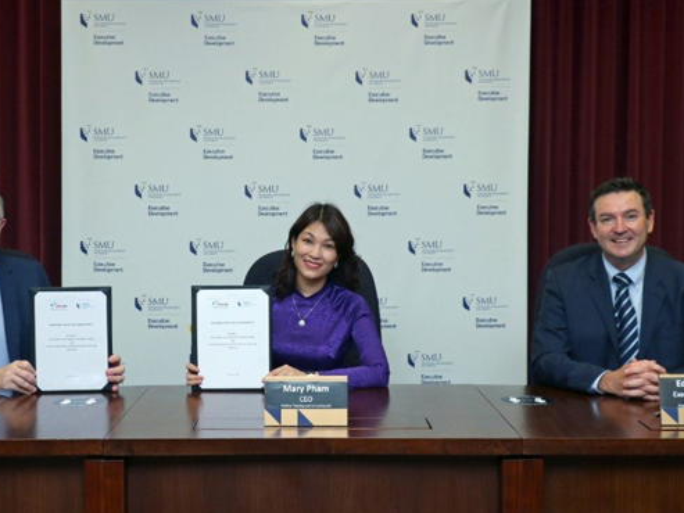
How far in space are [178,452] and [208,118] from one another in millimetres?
2300

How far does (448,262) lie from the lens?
388 cm

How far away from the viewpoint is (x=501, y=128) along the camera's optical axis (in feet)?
12.7

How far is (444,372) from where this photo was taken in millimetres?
3908

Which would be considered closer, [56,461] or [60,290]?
[56,461]

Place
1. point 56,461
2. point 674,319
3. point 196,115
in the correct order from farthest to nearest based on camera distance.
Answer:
point 196,115
point 674,319
point 56,461

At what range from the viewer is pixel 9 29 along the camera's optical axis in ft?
12.9

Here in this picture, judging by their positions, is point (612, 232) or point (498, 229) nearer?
point (612, 232)

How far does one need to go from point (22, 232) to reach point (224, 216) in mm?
1017

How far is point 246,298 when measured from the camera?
90.9 inches

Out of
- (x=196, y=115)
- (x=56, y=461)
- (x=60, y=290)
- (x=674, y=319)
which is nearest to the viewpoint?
(x=56, y=461)

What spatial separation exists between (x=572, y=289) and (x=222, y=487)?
1358 millimetres

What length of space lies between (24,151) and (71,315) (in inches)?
78.5

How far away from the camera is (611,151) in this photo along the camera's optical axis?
13.5 ft

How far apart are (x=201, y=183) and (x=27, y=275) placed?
1.24 m

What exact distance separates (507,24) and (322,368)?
2.02 meters

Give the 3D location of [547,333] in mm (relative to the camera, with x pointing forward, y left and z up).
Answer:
(2663, -643, -242)

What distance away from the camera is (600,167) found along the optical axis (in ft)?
13.6

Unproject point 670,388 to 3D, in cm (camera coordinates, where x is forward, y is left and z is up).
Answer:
(196, -75, -30)

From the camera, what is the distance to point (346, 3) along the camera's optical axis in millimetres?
3809

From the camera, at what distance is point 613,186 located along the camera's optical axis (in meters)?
2.57

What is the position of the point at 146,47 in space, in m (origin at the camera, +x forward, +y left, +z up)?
(3.76, 0.90, 0.96)
